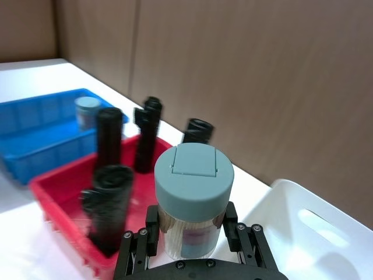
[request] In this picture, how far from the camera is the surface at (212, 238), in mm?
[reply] 145 millimeters or so.
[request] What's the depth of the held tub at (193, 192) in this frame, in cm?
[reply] Somewhere near 12.0 centimeters.
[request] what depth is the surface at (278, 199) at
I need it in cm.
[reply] Approximately 39.8 centimeters.
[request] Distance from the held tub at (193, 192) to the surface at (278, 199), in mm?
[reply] Best guess: 328 millimeters.
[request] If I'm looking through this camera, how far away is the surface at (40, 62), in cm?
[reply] 80.7 centimeters, roughly.
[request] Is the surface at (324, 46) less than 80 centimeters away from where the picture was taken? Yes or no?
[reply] Yes
